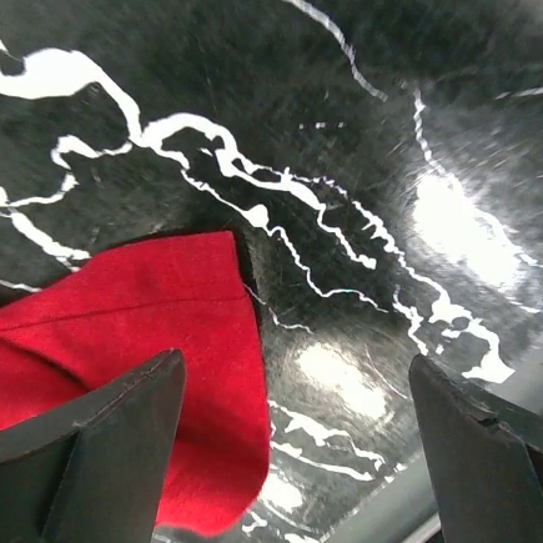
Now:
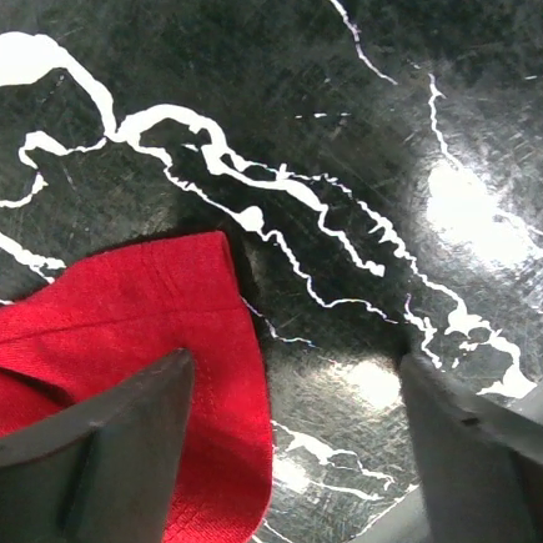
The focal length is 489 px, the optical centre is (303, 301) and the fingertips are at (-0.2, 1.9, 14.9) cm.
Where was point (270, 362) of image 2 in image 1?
[272, 347]
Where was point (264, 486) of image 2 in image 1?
[262, 464]
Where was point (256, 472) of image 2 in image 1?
[254, 450]
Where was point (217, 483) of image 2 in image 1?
[217, 459]
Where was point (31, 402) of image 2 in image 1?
[51, 380]
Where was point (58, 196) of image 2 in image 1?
[86, 194]
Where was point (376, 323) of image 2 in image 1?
[368, 312]
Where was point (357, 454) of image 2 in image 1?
[351, 436]
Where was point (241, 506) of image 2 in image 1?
[241, 480]
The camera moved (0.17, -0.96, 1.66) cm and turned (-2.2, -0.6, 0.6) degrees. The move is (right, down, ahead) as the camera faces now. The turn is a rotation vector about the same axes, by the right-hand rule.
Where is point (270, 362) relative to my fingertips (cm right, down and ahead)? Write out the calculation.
Same point in image 1: (272, 347)
Lens distortion: small
Corrected for the turn = (272, 347) rotated by (2.2, 0.6, -0.6) degrees = (278, 328)
Disparity in y = 328 - 362 = -34 px
Pixels from centre = 328 - 301 = 27 px
Depth = (focal length · move down - pixels from centre · move ahead) / disparity = (489 · (-0.96) - 27 · 1.66) / (-34) = (-469.44 - 44.82) / (-34) = -514.26 / (-34) = 15.1 cm
Right of the camera = (x - centre x) · depth / focal length = (270 - 303) · 15.1 / 489 = -1.0 cm
Down from the camera = (y - centre y) · depth / focal length = (362 - 301) · 15.1 / 489 = 1.9 cm
Offset = (right, down, depth) - fingertips = (-1.0, 1.9, 15.1) - (-0.2, 1.9, 14.9) = (-0.8, 0.0, 0.2) cm
Between the fingers? yes
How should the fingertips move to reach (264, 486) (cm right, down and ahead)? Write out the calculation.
Same point in image 1: (262, 464)
Lens distortion: small
Corrected for the turn = (262, 464) rotated by (2.2, 0.6, -0.6) degrees = (269, 444)
Disparity in y = 444 - 486 = -42 px
Pixels from centre = 444 - 301 = 143 px
Depth = (focal length · move down - pixels from centre · move ahead) / disparity = (489 · (-0.96) - 143 · 1.66) / (-42) = (-469.44 - 237.38) / (-42) = -706.82 / (-42) = 16.8 cm
Right of the camera = (x - centre x) · depth / focal length = (264 - 303) · 16.8 / 489 = -1.3 cm
Down from the camera = (y - centre y) · depth / focal length = (486 - 301) · 16.8 / 489 = 6.4 cm
Offset = (right, down, depth) - fingertips = (-1.3, 6.4, 16.8) - (-0.2, 1.9, 14.9) = (-1.1, 4.5, 1.9) cm
Between the fingers? no
